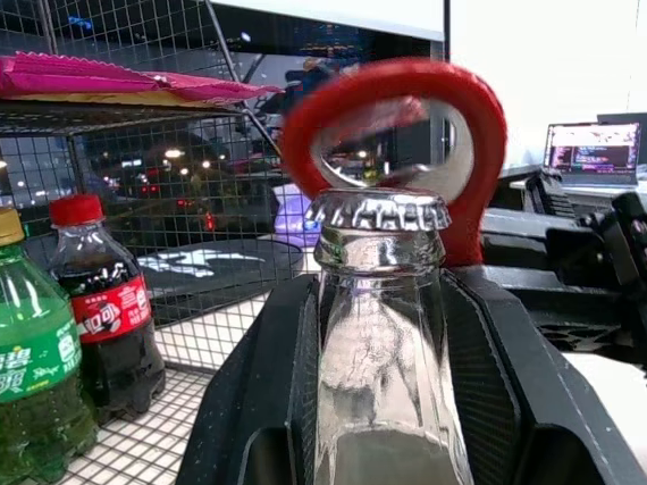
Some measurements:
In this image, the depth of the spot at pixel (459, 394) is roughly 85 mm.
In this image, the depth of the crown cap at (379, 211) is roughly 81 mm.
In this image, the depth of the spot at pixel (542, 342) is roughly 67 mm.
